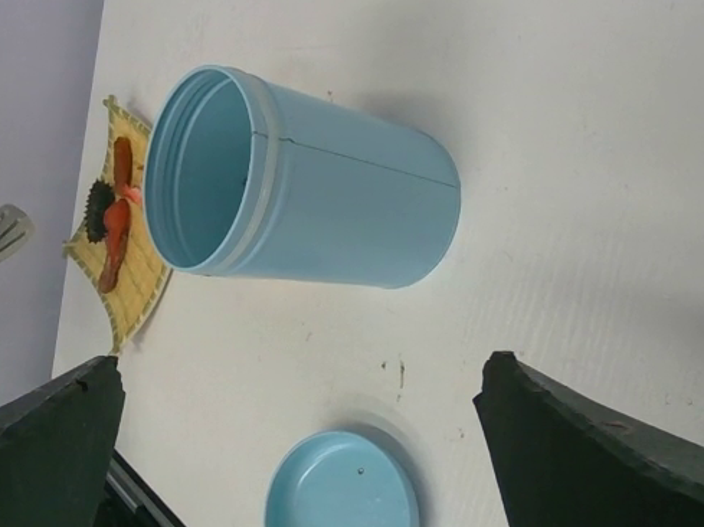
### How far away from the viewer does the blue cylinder sit? Roughly is fine.
290 mm

